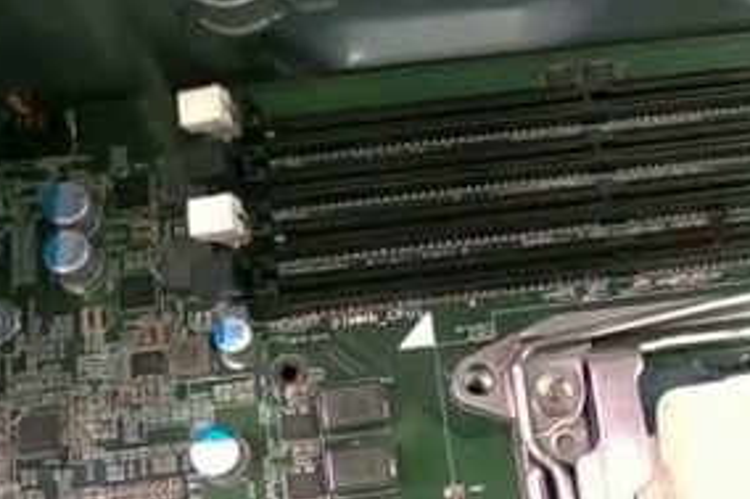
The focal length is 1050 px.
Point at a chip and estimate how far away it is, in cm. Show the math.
Pixel: (363, 468)
Edges: (326, 468), (394, 468)
Size in pixels = 394 - 326 = 68 px
True size ≈ 1.1 cm
Distance = focal length · true size / size in pixels = 1050 · 1.1 / 68 = 17.0 cm
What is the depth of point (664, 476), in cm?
17.2
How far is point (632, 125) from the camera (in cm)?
19.6
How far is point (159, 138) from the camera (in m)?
0.19
